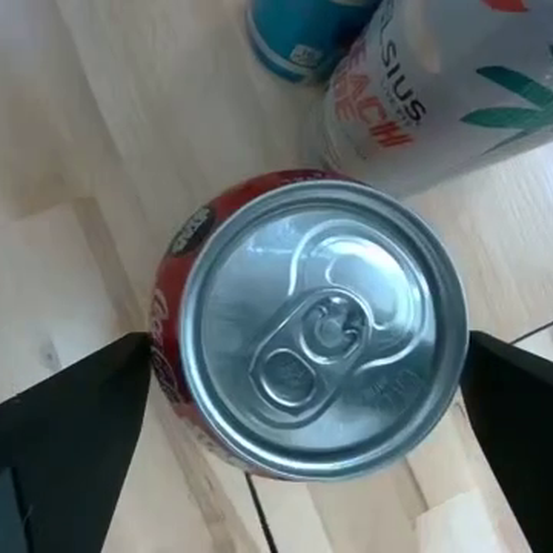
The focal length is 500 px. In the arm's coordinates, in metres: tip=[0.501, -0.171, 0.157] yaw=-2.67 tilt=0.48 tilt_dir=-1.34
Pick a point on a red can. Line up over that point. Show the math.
Red can: at (307, 346)
Going straight down, the gripper lands at: (314, 357)
Gap right in the image ≈ -0.005 m
Gap up in the image ≈ 0.003 m
Image right, in the arm's axes = (cos(yaw), sin(yaw)) = (cos(-2.67), sin(-2.67)) = (-0.891, -0.454)
Image up, in the arm's axes = (-sin(yaw), cos(yaw)) = (0.454, -0.891)
Move = gap right * image right + gap up * image up = -0.005 * (-0.891, -0.454) + 0.003 * (0.454, -0.891) = (0.006, 0.000) m
Target = tip + move = (0.501, -0.171) + (0.006, 0.000) = (0.507, -0.171) m
Length of the move = sqrt(0.006^2 + 0.000^2) = 0.006 m
Already lined up (within 0.02 m)? 0.006 < 0.02, so yes
